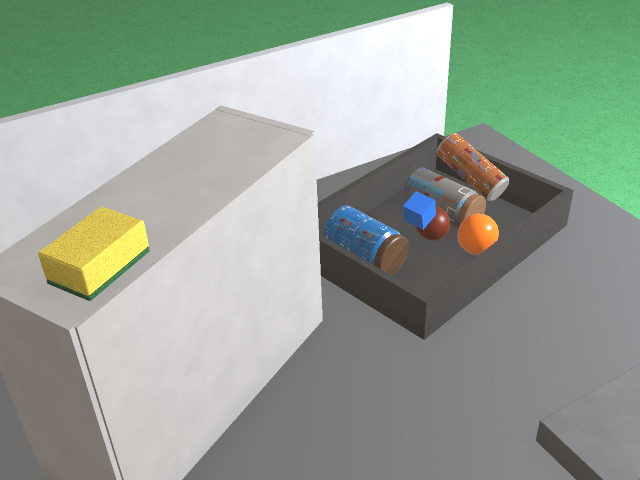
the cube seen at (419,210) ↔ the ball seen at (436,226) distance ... 0.06m
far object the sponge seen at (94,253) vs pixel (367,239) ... pixel (367,239)
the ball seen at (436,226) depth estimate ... 1.31m
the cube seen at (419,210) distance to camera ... 1.28m
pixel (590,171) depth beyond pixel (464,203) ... 1.51m
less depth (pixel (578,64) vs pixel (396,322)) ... pixel (396,322)
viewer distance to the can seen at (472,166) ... 1.34m
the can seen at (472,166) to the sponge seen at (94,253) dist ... 0.78m
